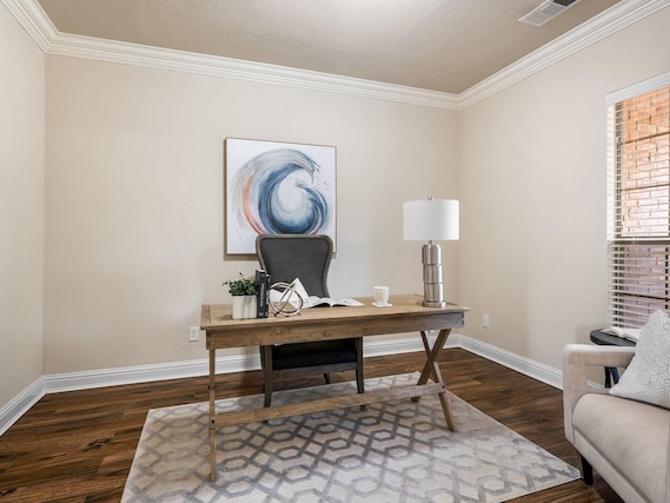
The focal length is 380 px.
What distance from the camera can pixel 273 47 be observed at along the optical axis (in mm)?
2984

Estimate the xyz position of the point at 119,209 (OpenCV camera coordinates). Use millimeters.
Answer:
(-1709, -336, 2974)

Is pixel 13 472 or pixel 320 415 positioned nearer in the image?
pixel 13 472

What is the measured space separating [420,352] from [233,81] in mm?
3106

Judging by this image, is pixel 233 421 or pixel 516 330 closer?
pixel 233 421

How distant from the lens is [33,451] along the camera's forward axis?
2028 mm

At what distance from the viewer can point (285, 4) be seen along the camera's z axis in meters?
2.44

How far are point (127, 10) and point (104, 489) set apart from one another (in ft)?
9.25

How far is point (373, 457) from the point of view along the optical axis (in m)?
1.96

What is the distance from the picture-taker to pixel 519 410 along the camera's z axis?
253 centimetres

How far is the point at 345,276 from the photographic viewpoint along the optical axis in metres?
3.60

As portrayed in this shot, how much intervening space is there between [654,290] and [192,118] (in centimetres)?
357

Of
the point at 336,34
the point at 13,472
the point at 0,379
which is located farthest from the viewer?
the point at 336,34

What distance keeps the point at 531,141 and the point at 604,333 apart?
1.70 m

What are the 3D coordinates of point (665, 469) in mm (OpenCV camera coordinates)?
(1053, 694, 1197)

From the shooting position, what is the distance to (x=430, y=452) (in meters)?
2.00

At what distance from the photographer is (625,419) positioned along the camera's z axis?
1452 mm

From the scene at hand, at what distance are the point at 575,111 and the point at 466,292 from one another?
6.37 feet

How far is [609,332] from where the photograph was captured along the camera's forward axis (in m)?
2.32

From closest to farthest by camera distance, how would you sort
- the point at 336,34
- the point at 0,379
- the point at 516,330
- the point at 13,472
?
the point at 13,472, the point at 0,379, the point at 336,34, the point at 516,330

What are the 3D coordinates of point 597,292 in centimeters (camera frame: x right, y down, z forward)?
(188, 30, 269)

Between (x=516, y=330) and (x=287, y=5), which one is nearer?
(x=287, y=5)

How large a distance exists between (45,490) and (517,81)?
4258 millimetres
